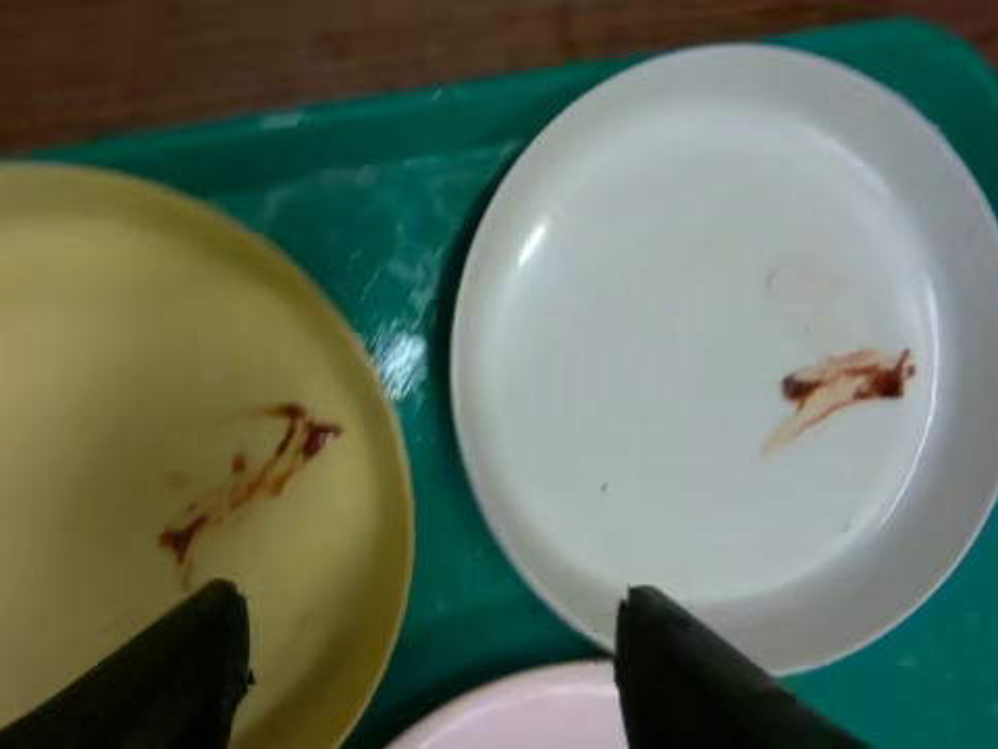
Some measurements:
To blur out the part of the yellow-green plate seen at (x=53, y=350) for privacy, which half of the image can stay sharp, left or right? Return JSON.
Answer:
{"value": "right"}
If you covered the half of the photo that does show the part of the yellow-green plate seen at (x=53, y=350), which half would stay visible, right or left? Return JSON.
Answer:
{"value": "right"}
